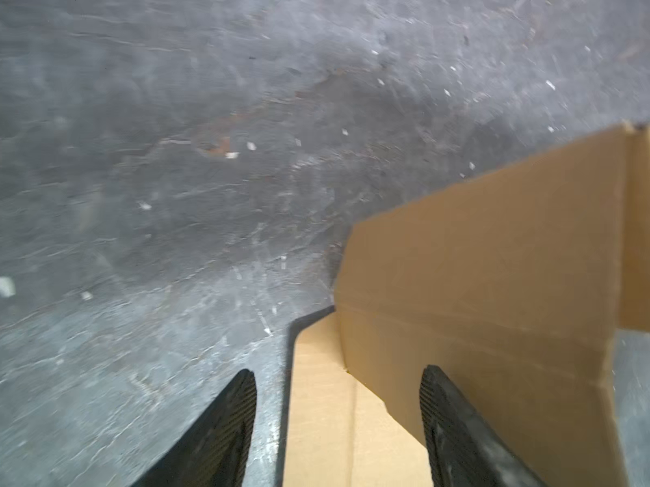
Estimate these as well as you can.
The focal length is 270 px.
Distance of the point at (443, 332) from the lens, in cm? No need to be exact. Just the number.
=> 10
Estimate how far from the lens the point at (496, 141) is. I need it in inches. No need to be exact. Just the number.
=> 10
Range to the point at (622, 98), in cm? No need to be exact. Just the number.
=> 35
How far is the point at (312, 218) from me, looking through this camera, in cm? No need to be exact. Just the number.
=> 20
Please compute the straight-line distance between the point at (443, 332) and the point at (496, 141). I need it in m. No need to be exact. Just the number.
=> 0.25
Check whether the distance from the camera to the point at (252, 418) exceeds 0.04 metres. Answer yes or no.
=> Yes
